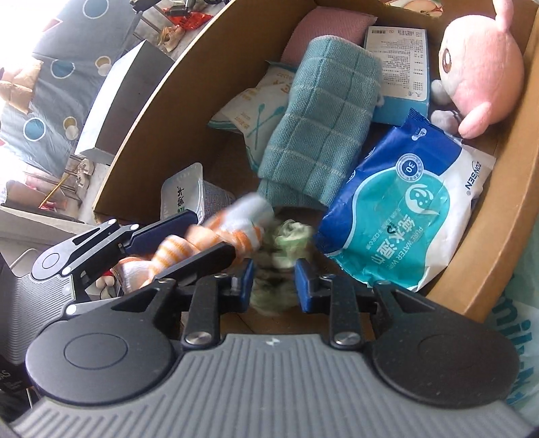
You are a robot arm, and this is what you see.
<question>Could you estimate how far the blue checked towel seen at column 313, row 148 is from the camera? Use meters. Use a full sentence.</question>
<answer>The z-distance from the camera to the blue checked towel seen at column 313, row 148 is 0.219 m.</answer>
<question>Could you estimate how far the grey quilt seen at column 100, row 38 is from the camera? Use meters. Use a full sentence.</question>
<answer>The z-distance from the camera to the grey quilt seen at column 100, row 38 is 1.308 m.</answer>
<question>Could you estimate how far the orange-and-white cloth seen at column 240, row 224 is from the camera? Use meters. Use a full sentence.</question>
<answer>The z-distance from the camera to the orange-and-white cloth seen at column 240, row 224 is 0.180 m.</answer>
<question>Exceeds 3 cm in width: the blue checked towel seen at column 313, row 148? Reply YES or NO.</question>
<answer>YES</answer>
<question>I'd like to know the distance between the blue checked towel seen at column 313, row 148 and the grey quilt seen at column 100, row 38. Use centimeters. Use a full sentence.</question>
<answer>Measured point to point, the blue checked towel seen at column 313, row 148 and the grey quilt seen at column 100, row 38 are 218.1 cm apart.</answer>
